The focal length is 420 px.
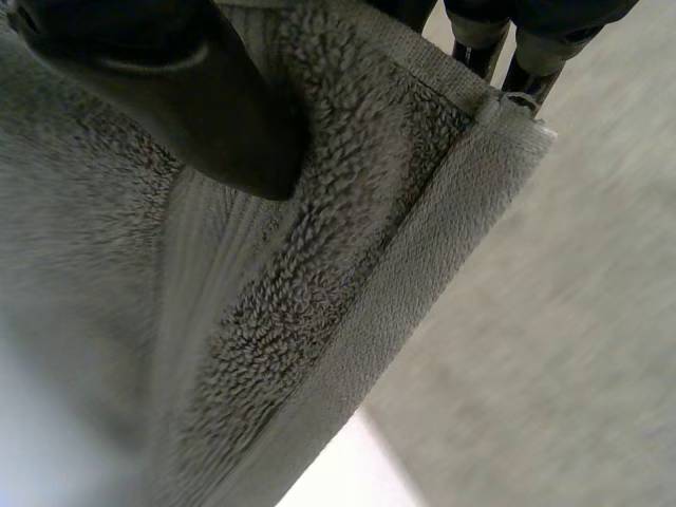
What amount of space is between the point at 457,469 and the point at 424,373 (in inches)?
6.05

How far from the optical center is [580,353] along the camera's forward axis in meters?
0.591

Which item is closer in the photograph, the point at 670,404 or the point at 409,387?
the point at 670,404

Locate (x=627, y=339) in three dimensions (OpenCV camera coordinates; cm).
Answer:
(40.5, 12.4, 56.9)

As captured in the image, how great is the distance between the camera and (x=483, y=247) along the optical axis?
0.659 metres

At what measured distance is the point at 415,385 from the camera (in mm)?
688

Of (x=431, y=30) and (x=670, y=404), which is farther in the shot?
(x=431, y=30)

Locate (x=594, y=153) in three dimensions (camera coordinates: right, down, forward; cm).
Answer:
(38.0, -14.1, 60.3)

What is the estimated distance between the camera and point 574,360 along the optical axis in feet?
1.948

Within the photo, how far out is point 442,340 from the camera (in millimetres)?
675

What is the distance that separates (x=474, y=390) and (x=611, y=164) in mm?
390

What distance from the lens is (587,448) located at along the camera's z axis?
57.9 cm

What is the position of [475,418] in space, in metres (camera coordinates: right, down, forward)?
(0.220, 0.263, 0.645)

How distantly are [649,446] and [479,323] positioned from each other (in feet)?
0.861

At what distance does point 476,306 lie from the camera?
0.657 meters

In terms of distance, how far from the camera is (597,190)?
59.7cm

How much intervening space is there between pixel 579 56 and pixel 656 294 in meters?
0.363

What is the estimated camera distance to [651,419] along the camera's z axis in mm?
551

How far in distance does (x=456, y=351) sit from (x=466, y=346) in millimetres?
17

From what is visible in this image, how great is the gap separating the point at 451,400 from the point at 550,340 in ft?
0.584
